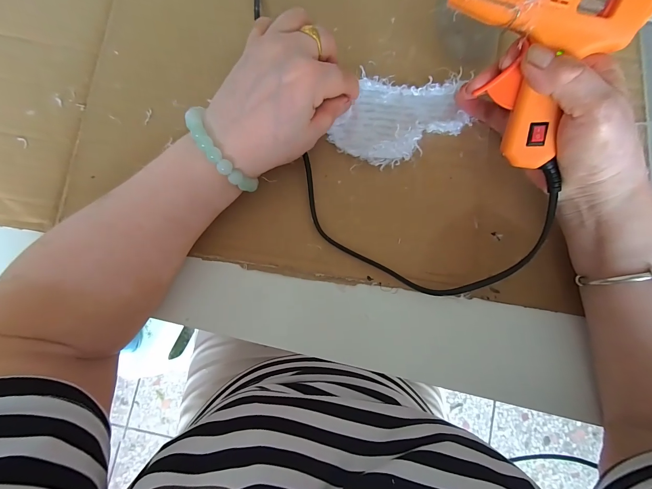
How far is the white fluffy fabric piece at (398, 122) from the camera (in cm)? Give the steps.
Edge pixels: (337, 118), (469, 124)
Actual size ≈ 11.2 cm
Size in the image = √((469 - 337)² + (124 - 118)²) = 132 px
Focal length ≈ 300 px
Distance from the camera = focal length × actual size / size in the image = 300 × 11.2 / 132 = 25.5 cm
